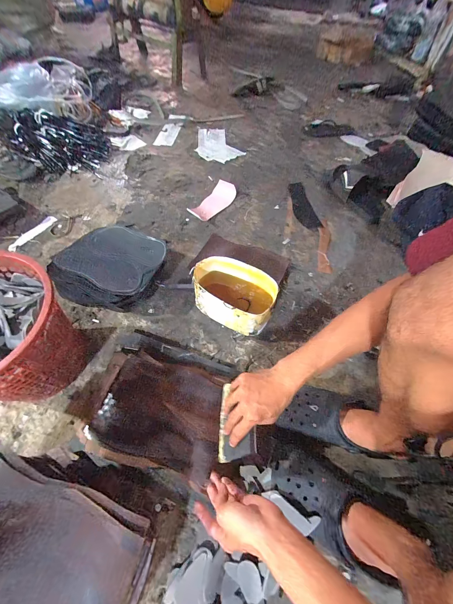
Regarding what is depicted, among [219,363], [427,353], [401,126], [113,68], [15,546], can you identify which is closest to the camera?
[427,353]

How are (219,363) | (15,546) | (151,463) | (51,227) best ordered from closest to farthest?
1. (15,546)
2. (151,463)
3. (219,363)
4. (51,227)

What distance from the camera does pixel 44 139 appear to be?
36.68 inches

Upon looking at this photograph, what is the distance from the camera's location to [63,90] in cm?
108.0

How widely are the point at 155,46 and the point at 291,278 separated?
1617 millimetres

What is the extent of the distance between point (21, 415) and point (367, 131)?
1.627 m

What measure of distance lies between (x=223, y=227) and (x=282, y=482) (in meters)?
0.705

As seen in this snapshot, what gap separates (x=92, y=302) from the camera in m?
0.667

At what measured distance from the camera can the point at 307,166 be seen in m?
1.022

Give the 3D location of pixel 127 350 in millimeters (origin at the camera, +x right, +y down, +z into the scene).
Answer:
(-243, 117, 605)

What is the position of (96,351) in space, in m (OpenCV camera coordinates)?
(-0.325, 0.125, 0.617)

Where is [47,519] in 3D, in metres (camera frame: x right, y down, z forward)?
(-0.241, 0.293, 0.333)

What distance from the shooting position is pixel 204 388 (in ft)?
1.755

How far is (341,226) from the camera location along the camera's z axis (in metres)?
0.840

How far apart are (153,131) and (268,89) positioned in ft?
2.825

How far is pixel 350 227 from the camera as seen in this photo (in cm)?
83.3

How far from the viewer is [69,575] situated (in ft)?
1.013

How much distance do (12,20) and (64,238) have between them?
4.707 feet

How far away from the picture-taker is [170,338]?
0.637 meters

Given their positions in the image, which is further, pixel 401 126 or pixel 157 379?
pixel 401 126

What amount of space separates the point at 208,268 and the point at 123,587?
1.797ft

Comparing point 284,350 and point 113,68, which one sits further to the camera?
point 113,68

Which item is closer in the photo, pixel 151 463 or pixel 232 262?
pixel 151 463
